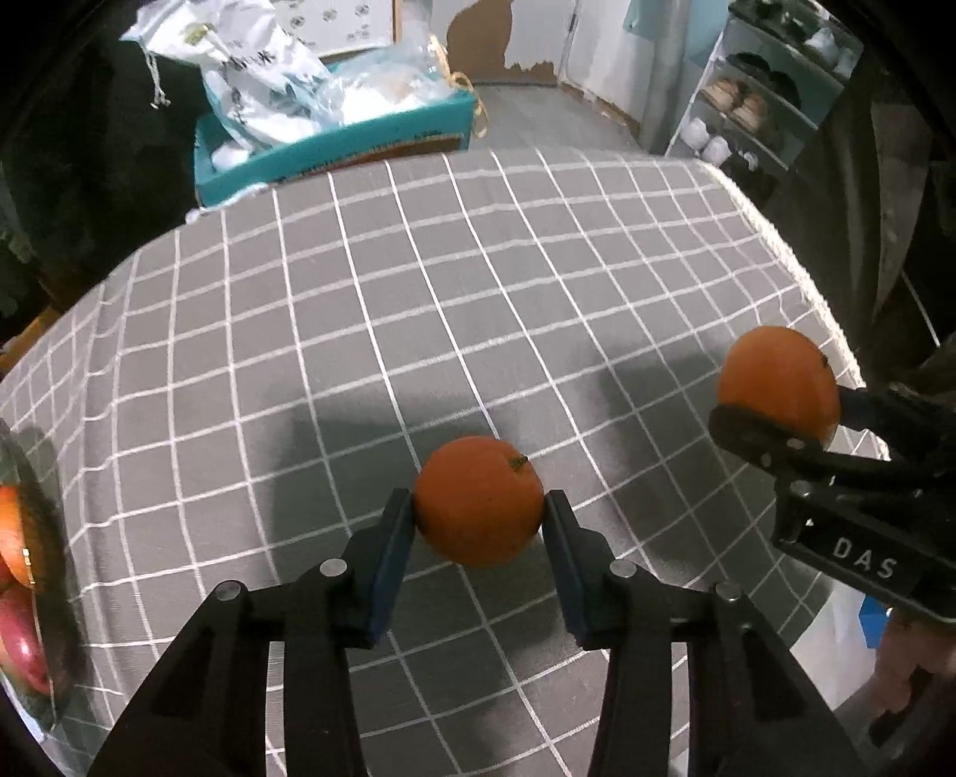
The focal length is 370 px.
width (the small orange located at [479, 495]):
39 mm
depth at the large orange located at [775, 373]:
105 mm
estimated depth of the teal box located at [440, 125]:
352 mm
